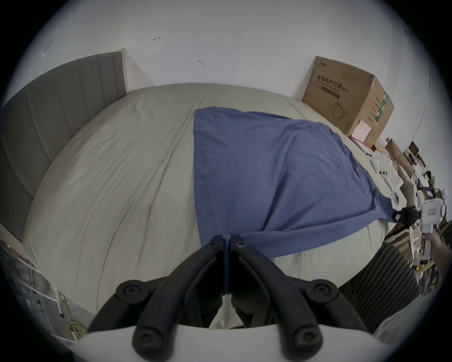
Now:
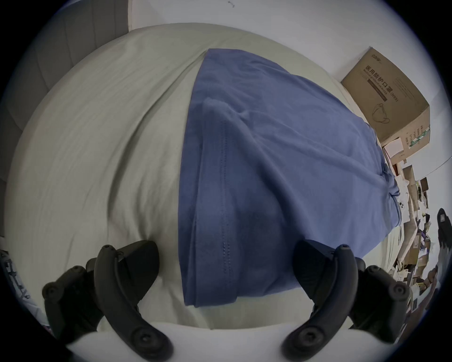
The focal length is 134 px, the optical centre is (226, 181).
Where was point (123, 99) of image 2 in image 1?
[161, 143]
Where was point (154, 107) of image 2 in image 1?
[179, 146]
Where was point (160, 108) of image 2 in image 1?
[182, 146]
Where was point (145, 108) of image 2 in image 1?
[175, 147]
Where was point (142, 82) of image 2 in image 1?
[167, 135]
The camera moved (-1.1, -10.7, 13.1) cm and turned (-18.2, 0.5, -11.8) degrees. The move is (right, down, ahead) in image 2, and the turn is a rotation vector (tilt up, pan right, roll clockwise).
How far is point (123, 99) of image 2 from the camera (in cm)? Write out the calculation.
Match in image 1: (161, 143)
Lens distortion: too large to triangulate
Depth ~ 9.4 cm
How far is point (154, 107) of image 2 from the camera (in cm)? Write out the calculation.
Match in image 1: (179, 146)
Lens distortion: too large to triangulate
Depth ~ 9.8 cm
